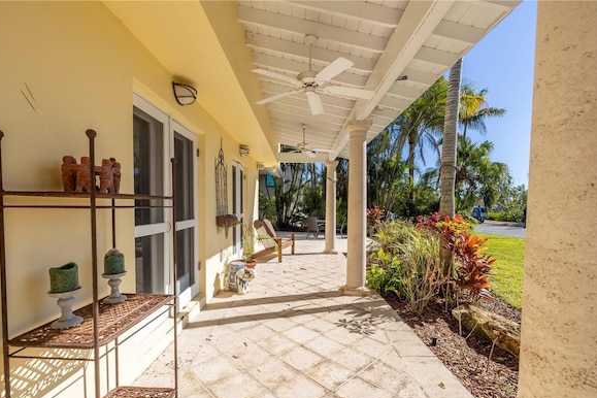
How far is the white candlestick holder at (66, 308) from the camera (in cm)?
127.2
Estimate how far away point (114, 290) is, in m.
1.611
